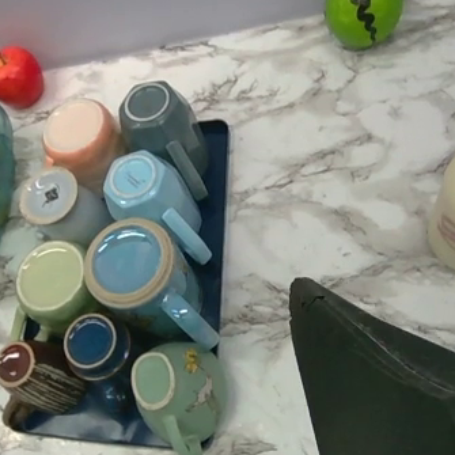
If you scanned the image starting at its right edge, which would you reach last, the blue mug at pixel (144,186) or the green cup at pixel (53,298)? The green cup
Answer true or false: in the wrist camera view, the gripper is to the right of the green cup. True
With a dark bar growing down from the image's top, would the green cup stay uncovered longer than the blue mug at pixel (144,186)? Yes
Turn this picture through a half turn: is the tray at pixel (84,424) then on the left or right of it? Right
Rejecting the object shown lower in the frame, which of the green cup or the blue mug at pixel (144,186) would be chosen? The blue mug
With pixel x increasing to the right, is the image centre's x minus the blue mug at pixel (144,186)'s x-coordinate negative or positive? Positive
